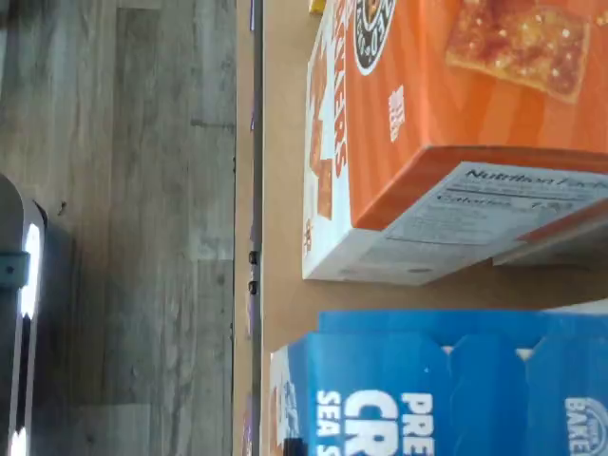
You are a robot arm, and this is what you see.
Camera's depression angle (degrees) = 75°
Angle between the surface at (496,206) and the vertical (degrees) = 0°
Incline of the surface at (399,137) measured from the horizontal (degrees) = 87°
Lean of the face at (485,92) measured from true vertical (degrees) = 85°
